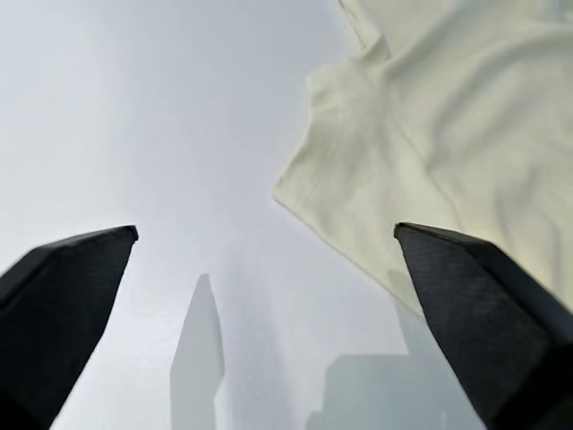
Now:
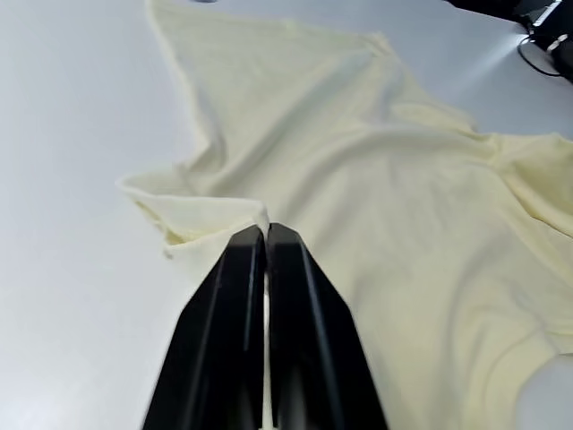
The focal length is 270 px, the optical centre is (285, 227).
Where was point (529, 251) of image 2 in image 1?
out of view
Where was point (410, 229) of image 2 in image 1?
out of view
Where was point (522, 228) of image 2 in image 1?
out of view
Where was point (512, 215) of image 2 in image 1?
out of view
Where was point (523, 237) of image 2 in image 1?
out of view
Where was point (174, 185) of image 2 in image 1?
[355, 85]
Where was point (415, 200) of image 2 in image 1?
out of view
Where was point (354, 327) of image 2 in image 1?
on the gripper
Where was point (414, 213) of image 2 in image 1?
out of view
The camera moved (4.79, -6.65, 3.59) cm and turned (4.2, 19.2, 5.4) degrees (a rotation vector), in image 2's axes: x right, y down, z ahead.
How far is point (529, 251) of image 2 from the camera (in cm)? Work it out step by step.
Match in image 1: out of view, so can't triangulate
Estimated depth ≈ 25.6 cm
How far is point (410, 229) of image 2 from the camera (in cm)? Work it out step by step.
Match in image 1: out of view, so can't triangulate
Estimated depth ≈ 23.6 cm
